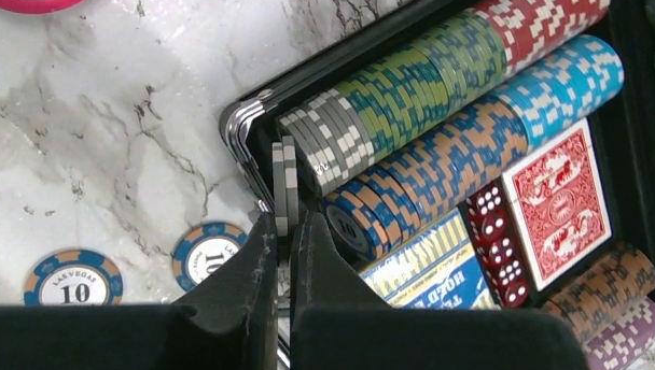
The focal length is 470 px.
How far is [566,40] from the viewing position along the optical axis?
226 mm

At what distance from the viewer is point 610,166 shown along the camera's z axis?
28.4cm

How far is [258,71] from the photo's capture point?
21.3cm

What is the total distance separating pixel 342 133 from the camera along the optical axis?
188 millimetres

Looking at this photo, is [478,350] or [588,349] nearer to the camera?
[478,350]

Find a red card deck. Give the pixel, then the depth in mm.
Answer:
(561, 190), 277 mm

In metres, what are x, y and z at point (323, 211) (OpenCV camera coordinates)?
(-0.002, 0.013, 0.229)

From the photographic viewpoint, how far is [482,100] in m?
0.23

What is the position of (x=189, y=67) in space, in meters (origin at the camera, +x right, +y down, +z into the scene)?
(-0.061, -0.052, 0.201)

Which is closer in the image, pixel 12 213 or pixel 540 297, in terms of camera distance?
pixel 12 213

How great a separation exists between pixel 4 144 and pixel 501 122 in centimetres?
21.5

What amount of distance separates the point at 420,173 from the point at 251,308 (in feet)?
0.49

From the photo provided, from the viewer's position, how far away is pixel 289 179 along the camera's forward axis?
5.58 inches

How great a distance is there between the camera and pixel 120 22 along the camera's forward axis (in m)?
0.18

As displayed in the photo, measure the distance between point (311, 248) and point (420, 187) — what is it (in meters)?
0.11

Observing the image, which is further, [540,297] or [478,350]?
[540,297]

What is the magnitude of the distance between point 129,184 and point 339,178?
94 mm

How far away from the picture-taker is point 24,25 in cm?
17.3
